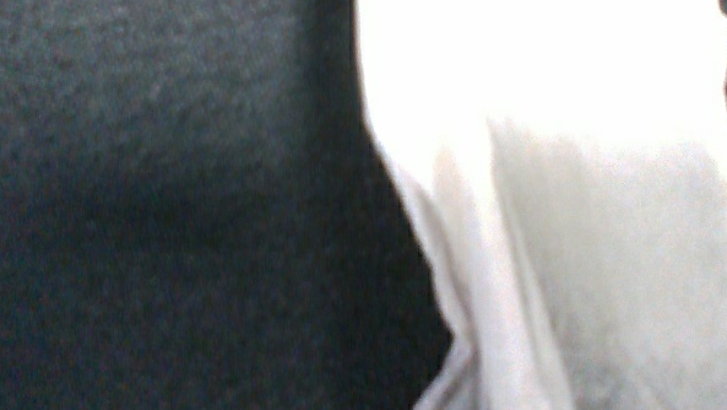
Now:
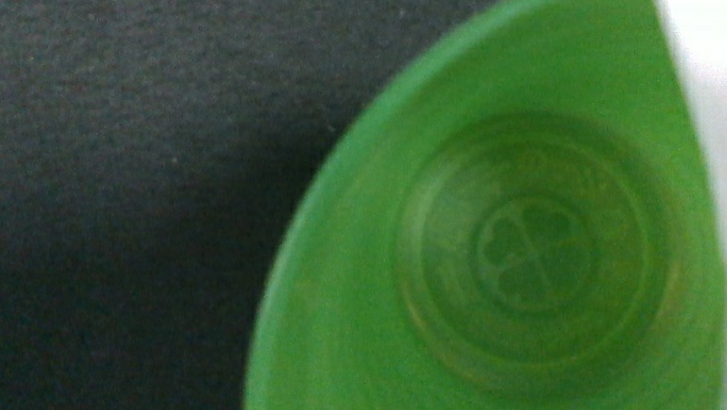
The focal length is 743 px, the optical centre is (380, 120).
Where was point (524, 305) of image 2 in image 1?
out of view
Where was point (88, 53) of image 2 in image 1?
out of view
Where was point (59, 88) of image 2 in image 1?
out of view
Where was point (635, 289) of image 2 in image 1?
out of view
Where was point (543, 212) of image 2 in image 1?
out of view
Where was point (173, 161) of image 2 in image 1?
out of view
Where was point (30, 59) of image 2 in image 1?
out of view
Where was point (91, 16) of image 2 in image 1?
out of view
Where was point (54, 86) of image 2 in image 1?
out of view
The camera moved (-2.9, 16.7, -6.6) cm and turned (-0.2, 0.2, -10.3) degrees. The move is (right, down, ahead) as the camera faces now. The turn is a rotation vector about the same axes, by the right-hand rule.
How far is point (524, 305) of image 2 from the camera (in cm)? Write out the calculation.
Same point in image 1: out of view, so can't triangulate
Estimated depth ≈ 14.1 cm
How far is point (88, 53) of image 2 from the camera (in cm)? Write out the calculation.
Same point in image 1: out of view, so can't triangulate
Estimated depth ≈ 14.3 cm
